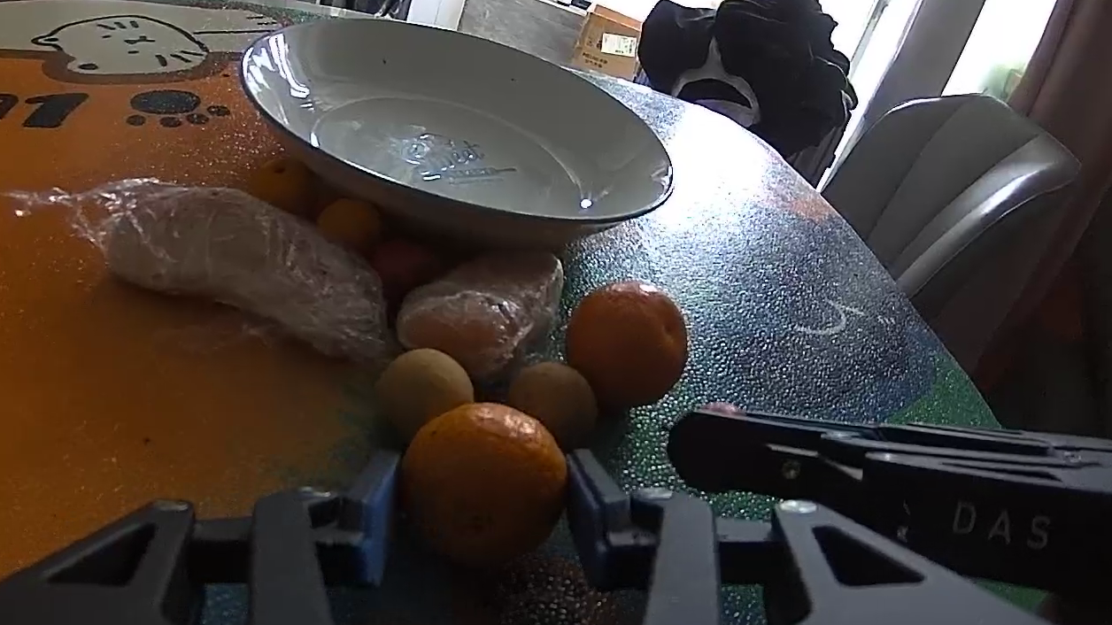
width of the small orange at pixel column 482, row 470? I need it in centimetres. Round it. 4 cm.
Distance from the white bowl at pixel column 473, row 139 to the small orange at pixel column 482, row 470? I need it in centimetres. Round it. 24 cm.
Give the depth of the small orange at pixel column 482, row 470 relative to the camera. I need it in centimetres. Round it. 13 cm.
